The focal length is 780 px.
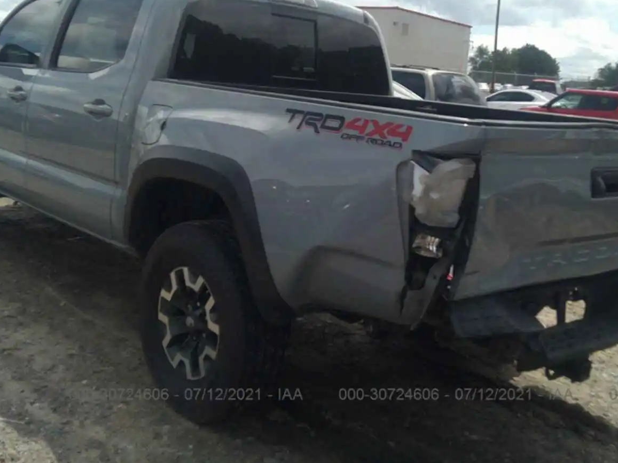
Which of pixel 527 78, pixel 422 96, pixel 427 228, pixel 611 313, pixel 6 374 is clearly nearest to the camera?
pixel 427 228

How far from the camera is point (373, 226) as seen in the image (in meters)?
2.73

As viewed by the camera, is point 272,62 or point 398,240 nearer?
point 398,240

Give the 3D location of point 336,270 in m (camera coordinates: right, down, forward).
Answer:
(0.10, 0.14, 2.91)

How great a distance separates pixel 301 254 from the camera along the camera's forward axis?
300cm

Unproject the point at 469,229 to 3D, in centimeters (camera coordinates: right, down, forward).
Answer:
(55, -1, 263)

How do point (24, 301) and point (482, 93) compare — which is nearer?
point (24, 301)

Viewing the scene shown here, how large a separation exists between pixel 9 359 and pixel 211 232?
157 centimetres

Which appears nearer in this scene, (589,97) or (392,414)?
(392,414)

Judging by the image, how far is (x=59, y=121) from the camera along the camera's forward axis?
4.51m

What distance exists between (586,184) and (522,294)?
0.50 meters

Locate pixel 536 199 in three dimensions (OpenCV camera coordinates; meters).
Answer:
(0.83, -0.12, 2.80)

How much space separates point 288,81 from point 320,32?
0.41 metres

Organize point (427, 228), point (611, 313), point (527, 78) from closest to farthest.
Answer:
point (427, 228), point (611, 313), point (527, 78)

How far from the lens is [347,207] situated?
2.80 meters

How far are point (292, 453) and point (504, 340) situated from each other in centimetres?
111

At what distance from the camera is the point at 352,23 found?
492 centimetres

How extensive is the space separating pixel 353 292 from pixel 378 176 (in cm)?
46

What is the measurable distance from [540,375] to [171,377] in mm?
2130

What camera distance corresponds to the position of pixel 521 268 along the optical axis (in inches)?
113

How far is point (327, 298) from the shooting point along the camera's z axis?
300cm

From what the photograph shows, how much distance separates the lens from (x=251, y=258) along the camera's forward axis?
319 centimetres

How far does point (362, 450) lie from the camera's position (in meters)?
3.49
